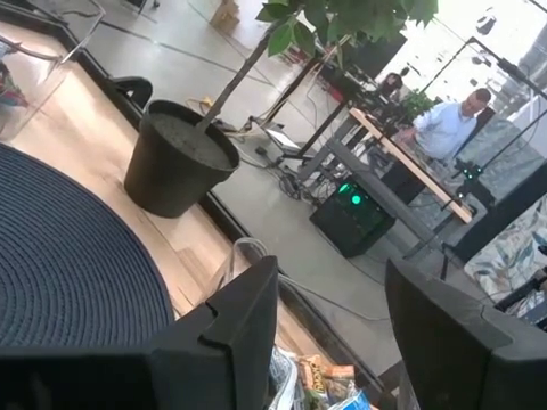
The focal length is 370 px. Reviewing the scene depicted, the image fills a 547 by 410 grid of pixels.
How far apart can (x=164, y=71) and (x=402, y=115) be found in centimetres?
214.6

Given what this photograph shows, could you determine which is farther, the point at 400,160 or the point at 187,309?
the point at 400,160

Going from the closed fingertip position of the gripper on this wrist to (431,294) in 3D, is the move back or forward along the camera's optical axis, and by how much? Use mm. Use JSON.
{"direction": "back", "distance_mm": 31}

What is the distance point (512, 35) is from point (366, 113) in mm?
1394

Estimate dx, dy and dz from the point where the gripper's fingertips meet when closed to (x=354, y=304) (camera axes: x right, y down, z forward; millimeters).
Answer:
(518, 635, 2283)

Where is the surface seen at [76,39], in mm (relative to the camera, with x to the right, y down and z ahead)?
(-317, -268, 620)

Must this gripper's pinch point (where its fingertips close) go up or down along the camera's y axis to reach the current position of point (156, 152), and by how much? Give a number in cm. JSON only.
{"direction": "up", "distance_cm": 7.5}

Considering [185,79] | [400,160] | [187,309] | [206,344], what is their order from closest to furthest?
[206,344] < [187,309] < [400,160] < [185,79]

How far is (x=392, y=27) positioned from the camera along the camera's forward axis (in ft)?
1.08

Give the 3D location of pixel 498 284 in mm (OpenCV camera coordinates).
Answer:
(2249, 792, 3526)

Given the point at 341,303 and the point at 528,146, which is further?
the point at 528,146

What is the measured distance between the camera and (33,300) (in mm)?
284

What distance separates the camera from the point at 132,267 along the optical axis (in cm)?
36.6

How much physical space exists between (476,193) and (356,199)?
1076 millimetres

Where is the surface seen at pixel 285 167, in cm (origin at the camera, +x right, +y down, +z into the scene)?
(11.6, -34.2, 344.2)

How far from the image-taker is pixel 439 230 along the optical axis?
279.7 centimetres

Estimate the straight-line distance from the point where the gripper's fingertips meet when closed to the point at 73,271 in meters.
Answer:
0.29

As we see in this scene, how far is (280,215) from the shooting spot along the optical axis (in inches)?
106.21

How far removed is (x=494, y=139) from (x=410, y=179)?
0.94 meters

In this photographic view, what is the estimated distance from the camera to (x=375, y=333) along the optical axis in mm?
2268

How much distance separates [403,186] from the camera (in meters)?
2.91

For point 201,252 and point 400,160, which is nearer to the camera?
point 201,252

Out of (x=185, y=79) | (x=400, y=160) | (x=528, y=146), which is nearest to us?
(x=400, y=160)

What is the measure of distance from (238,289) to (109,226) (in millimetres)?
343

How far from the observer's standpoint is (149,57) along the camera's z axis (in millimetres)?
3456

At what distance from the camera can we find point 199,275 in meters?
0.42

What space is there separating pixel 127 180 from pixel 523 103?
11.549ft
